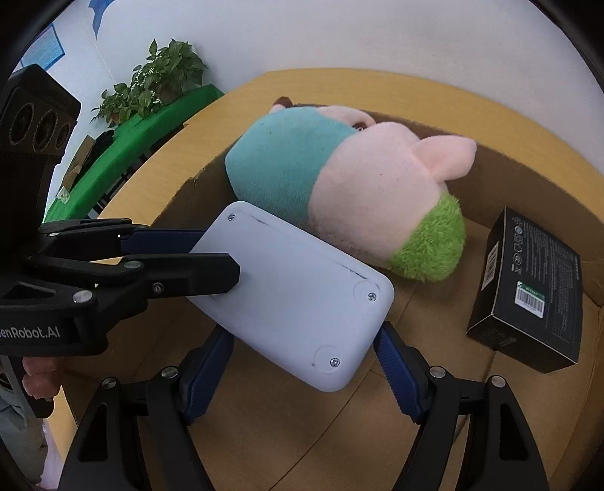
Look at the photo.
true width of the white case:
6.0 cm.
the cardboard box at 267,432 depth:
12.3 cm.
